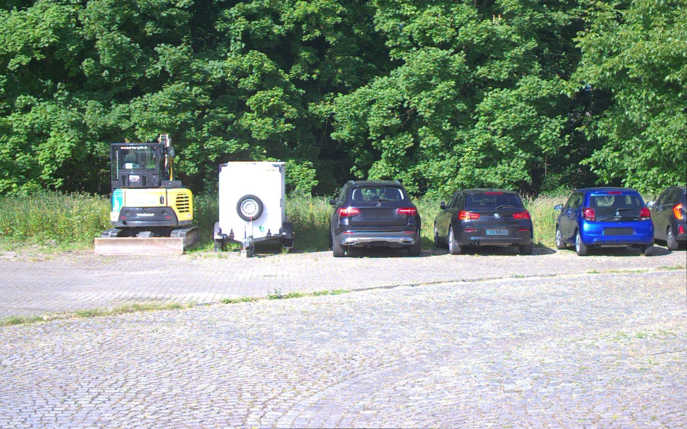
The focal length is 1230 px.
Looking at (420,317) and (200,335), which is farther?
(420,317)

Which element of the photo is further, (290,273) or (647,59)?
(647,59)

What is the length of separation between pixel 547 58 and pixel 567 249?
51.2ft

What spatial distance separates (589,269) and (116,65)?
64.7ft

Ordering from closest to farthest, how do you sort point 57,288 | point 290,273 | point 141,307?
point 141,307
point 57,288
point 290,273

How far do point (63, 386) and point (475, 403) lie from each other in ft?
10.5

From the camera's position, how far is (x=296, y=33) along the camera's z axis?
42.4 metres

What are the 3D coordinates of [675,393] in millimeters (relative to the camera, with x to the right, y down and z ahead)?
(2340, 1274, 8594)

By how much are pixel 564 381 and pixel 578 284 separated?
10177 mm

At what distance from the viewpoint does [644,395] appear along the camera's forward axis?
337 inches

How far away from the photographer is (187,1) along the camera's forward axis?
38.0 meters

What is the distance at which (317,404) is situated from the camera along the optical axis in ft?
29.0

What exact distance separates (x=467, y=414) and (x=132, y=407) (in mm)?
2324

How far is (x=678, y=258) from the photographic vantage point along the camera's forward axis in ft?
84.2

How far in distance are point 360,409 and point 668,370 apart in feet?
8.98

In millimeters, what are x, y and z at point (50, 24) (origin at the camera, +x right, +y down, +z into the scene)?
(-8838, -5621, 37270)

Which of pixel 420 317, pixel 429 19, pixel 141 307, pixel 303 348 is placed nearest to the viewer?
pixel 303 348

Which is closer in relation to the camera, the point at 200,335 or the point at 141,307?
the point at 200,335

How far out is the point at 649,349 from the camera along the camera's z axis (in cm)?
1131

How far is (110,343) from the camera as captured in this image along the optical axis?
1198 cm

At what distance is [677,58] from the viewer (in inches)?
1380

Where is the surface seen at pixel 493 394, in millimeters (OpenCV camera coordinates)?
(1113, 1341, 8959)

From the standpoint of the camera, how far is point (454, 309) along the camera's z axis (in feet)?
49.7
